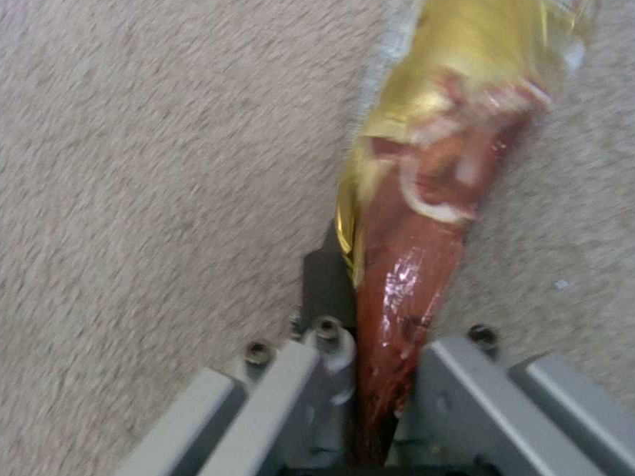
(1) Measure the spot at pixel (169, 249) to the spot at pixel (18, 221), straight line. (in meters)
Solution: About 0.066 meters.
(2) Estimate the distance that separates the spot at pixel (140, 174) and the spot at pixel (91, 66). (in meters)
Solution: About 0.049 meters.
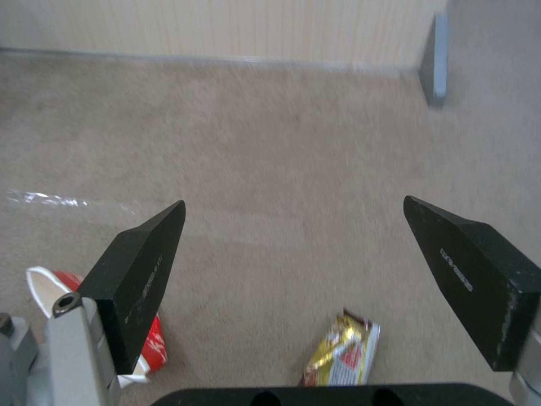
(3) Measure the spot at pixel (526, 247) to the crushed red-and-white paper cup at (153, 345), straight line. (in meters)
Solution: About 0.540 meters.
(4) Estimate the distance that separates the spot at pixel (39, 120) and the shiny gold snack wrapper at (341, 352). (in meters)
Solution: About 0.722 meters.
